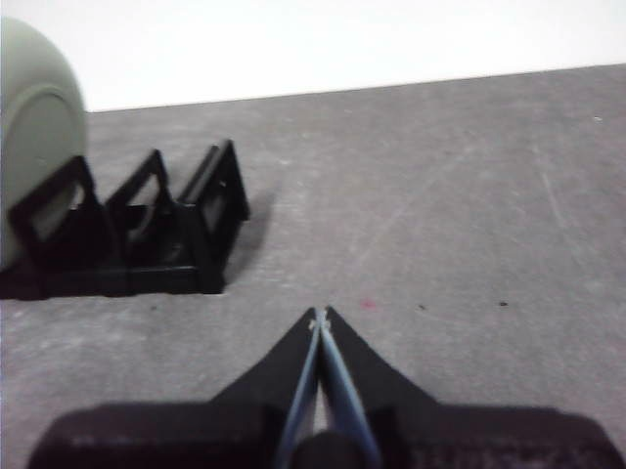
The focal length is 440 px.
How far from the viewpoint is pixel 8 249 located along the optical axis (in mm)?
335

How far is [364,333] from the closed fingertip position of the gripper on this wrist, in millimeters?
164

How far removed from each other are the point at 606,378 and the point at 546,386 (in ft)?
0.112

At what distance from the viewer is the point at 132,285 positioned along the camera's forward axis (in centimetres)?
34.8

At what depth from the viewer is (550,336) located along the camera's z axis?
10.69 inches

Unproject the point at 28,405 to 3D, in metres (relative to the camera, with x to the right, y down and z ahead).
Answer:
(-0.179, 0.106, 0.270)

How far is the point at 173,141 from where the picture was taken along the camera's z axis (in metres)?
0.631

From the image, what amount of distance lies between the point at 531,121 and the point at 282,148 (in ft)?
1.025

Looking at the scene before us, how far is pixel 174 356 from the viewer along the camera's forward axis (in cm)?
29.3

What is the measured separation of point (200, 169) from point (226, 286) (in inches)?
3.71

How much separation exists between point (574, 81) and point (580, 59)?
0.083 meters

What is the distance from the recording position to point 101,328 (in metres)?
0.322

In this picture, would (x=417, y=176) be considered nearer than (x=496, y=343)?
No

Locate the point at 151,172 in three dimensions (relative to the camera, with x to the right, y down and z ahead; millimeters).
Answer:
(-147, -53, 383)

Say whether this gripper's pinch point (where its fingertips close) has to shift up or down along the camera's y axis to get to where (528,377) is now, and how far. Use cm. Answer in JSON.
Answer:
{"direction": "down", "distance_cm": 5.6}

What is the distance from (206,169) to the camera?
347 millimetres

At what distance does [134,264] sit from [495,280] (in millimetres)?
276

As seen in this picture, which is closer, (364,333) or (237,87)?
(364,333)

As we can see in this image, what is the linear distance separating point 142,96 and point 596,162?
0.706 m

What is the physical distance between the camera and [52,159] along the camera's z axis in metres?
0.365

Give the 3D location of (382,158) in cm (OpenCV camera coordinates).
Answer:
(7.2, -8.6, 50.9)

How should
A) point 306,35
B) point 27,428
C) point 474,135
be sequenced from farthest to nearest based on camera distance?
point 306,35
point 474,135
point 27,428

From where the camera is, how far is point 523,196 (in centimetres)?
40.6

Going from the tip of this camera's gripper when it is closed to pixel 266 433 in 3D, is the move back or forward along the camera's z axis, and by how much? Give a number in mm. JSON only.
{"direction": "back", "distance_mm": 76}

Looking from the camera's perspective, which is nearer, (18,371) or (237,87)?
(18,371)

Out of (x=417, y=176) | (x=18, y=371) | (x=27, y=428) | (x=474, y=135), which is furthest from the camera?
(x=474, y=135)

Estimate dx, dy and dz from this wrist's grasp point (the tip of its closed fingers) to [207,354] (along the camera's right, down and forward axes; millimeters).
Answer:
(-74, 54, 157)
